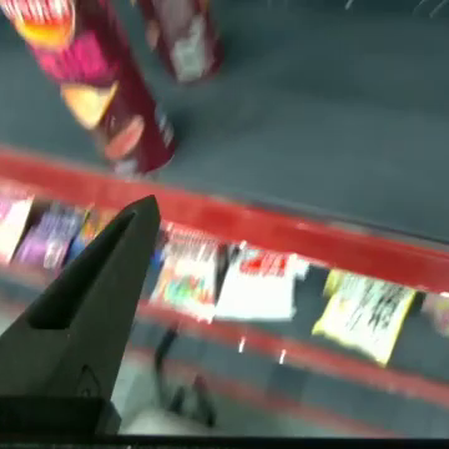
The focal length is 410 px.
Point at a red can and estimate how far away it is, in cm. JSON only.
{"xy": [69, 30], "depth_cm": 23.3}
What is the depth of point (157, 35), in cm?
39.0
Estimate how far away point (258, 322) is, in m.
0.720
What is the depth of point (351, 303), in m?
0.700
